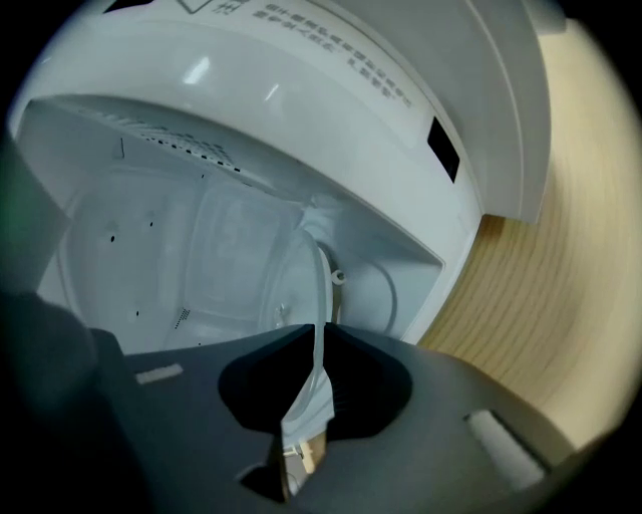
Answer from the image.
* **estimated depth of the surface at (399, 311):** 6.9 cm
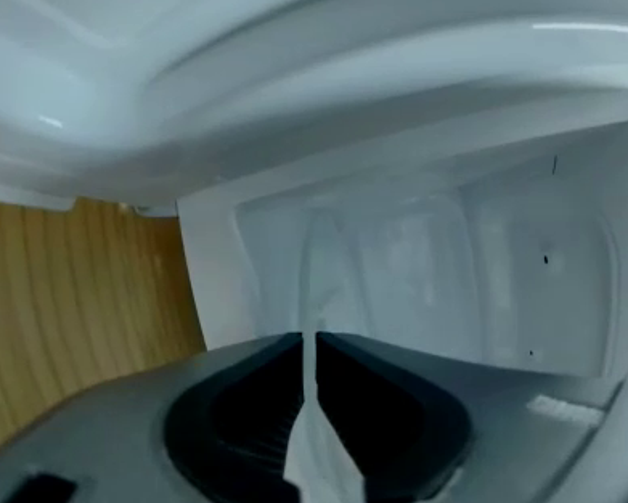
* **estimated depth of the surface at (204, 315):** 9.7 cm
